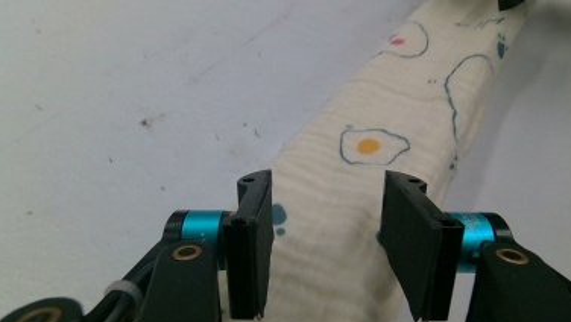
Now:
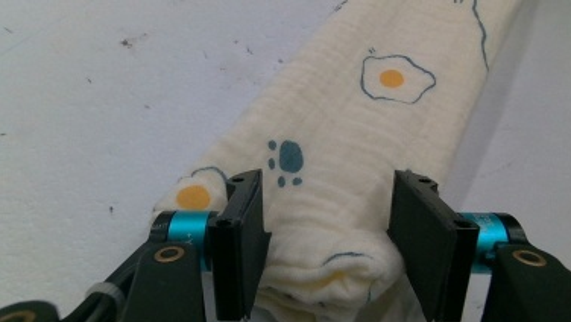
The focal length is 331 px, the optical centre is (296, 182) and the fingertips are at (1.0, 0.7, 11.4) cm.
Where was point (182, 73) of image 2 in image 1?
[196, 155]
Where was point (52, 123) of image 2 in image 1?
[75, 203]
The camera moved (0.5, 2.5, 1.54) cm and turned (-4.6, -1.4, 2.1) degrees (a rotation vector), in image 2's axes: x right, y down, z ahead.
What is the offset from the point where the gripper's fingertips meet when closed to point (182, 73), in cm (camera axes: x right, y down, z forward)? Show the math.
In image 1: (196, 155)
Lens distortion: small
Corrected for the turn = (196, 155) rotated by (4.6, 1.4, -2.1) degrees = (202, 132)
Parallax in y = 132 − 73 = 59 px
Pixels from centre = 132 − 182 = -50 px
Depth = (focal length × move down − pixels from centre × move ahead) ÷ parallax = (331 × 2.5 − (-50) × 1.54) ÷ 59 = (827.5 − (-77)) ÷ 59 = 904.5 ÷ 59 = 15.3 cm
Right of the camera = (x − centre x) × depth ÷ focal length = (182 − 296) × 15.3 ÷ 331 = -5.3 cm
Down from the camera = (y − centre y) × depth ÷ focal length = (73 − 182) × 15.3 ÷ 331 = -5.0 cm
From the fingertips = (right, down, depth) − fingertips = (-5.3, -5.0, 15.3) − (1.0, 0.7, 11.4) = (-6.3, -5.7, 3.9) cm
Between the fingers? no
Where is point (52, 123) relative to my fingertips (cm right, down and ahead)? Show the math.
In image 1: (75, 203)
Lens distortion: small
Corrected for the turn = (75, 203) rotated by (4.6, 1.4, -2.1) degrees = (88, 184)
Parallax in y = 184 − 123 = 61 px
Pixels from centre = 184 − 182 = 2 px
Depth = (focal length × move down − pixels from centre × move ahead) ÷ parallax = (331 × 2.5 − 2 × 1.54) ÷ 61 = (827.5 − 3.08) ÷ 61 = 824.42 ÷ 61 = 13.5 cm
Right of the camera = (x − centre x) × depth ÷ focal length = (52 − 296) × 13.5 ÷ 331 = -10.0 cm
Down from the camera = (y − centre y) × depth ÷ focal length = (123 − 182) × 13.5 ÷ 331 = -2.4 cm
From the fingertips = (right, down, depth) − fingertips = (-10.0, -2.4, 13.5) − (1.0, 0.7, 11.4) = (-11.0, -3.1, 2.1) cm
Between the fingers? no
